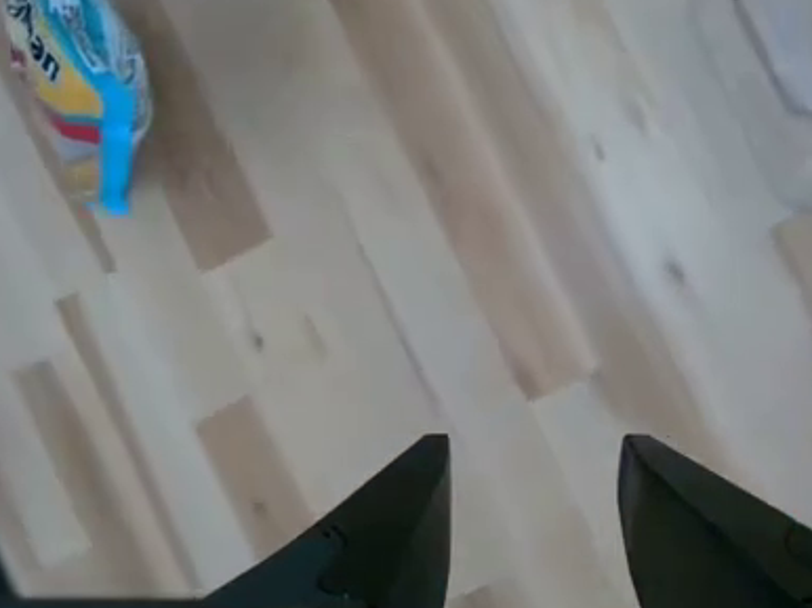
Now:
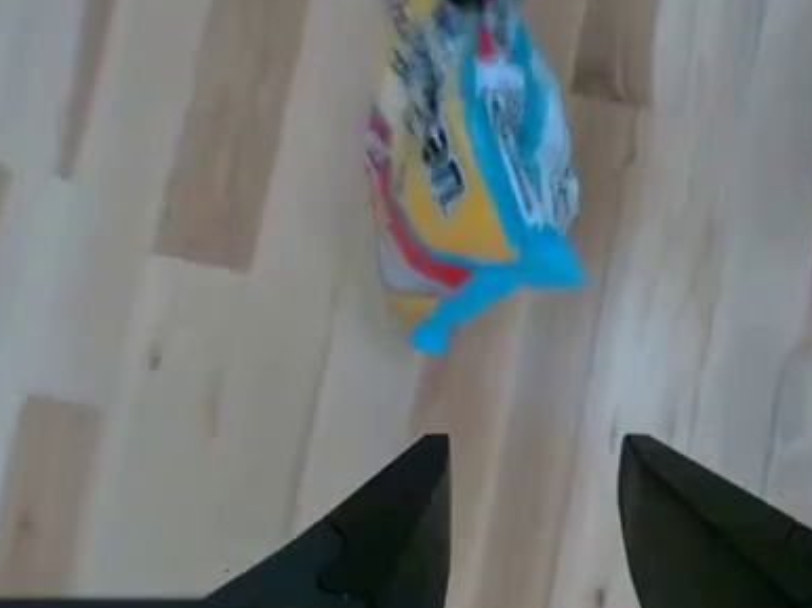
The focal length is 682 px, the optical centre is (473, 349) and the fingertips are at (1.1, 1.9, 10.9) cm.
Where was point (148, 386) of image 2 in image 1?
[266, 360]
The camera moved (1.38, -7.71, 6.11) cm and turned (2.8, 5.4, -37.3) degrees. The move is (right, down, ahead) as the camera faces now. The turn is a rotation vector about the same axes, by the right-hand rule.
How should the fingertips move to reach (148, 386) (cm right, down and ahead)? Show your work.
Same point in image 1: (266, 360)
Lens distortion: small
With the camera's turn undone = (266, 360) rotated by (-2.8, -5.4, 37.3) degrees = (225, 240)
Shift in y = 240 - 386 = -146 px
Pixels from centre = 240 - 349 = -109 px
Depth = (focal length × move down - pixels from centre × move ahead) / shift = (682 × (-7.71) - (-109) × 6.11) / (-146) = (-5258.22 - (-665.99)) / (-146) = -4592.23 / (-146) = 31.5 cm
Right of the camera = (x - centre x) × depth / focal length = (148 - 473) × 31.5 / 682 = -15.0 cm
Down from the camera = (y - centre y) × depth / focal length = (386 - 349) × 31.5 / 682 = 1.7 cm
From the fingertips = (right, down, depth) - fingertips = (-15.0, 1.7, 31.5) - (1.1, 1.9, 10.9) = (-16.1, -0.2, 20.6) cm
Would the fingertips close on that exact spot? no
